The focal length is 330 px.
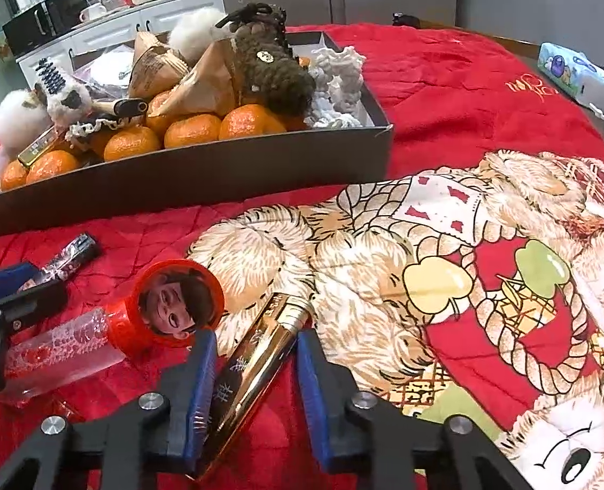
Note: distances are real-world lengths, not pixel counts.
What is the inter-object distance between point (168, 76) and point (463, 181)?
0.20 m

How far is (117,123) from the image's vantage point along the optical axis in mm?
174

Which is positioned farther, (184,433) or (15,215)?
(15,215)

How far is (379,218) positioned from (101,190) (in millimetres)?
153

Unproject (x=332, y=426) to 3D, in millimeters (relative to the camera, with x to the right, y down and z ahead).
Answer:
(9, 45, 73)

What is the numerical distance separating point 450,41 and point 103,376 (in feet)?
1.79

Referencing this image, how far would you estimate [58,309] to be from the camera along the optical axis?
134 mm

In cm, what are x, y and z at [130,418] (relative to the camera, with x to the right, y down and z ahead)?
(-4.0, 4.2, 6.3)

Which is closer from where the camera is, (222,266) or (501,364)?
(501,364)

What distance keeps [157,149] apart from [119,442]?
172mm

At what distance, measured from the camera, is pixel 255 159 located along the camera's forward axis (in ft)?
0.52

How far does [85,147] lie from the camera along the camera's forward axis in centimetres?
18.1

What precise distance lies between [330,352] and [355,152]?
97 mm

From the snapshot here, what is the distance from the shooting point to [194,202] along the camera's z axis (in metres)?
0.18

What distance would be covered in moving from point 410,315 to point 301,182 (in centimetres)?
8.8

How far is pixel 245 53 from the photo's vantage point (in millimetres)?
162

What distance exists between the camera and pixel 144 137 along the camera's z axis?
0.577 feet

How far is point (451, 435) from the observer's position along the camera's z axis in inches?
2.56

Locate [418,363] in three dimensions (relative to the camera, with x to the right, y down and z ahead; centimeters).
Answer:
(4.6, 4.4, 11.5)

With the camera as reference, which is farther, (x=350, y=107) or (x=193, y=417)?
(x=350, y=107)

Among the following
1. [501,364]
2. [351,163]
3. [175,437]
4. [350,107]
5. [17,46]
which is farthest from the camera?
[17,46]

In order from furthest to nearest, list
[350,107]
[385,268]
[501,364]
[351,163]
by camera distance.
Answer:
[350,107], [351,163], [385,268], [501,364]

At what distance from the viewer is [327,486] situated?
88 millimetres
